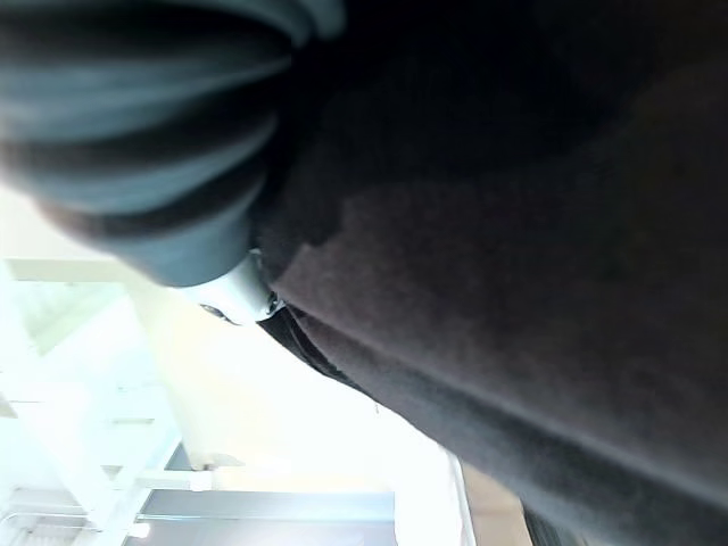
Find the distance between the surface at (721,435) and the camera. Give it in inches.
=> 1.8 in.
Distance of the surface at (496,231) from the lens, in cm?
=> 5.6 cm.
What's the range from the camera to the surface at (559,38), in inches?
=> 2.4 in.
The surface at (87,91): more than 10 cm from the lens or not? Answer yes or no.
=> No.
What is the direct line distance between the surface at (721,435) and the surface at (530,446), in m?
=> 0.027 m.
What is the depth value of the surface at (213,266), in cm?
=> 8.8 cm.
